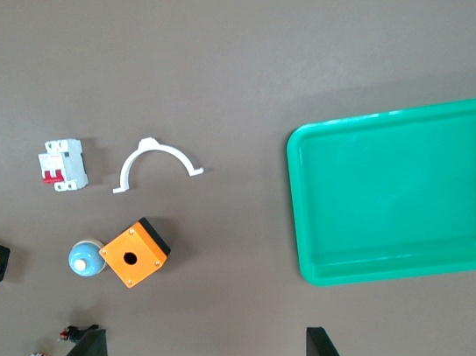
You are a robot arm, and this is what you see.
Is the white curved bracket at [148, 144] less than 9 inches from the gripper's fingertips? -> no
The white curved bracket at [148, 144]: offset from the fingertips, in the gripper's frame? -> left 4.4 inches, up 4.8 inches, forward 15.3 inches
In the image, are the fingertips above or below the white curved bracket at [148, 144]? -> below
